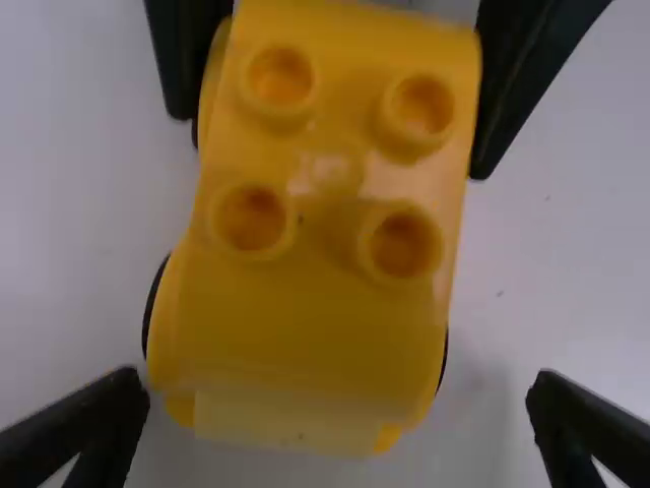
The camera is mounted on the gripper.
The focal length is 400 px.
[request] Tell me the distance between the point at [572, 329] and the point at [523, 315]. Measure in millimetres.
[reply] 16 mm
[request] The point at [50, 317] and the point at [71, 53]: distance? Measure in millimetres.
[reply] 68 mm
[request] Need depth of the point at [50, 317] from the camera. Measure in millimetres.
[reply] 98 mm
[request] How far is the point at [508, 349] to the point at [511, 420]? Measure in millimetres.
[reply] 20 mm
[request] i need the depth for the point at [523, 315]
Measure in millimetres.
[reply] 112 mm
